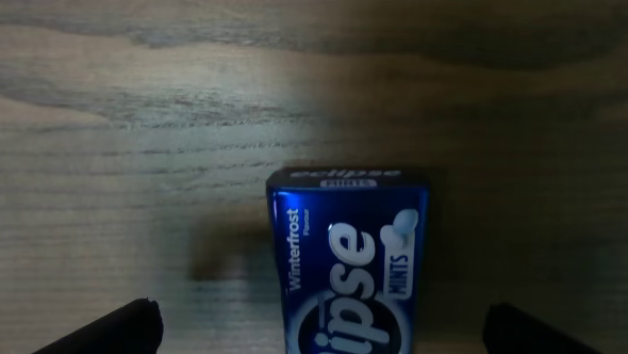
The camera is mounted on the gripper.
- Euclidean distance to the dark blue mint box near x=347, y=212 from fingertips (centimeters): 3.2
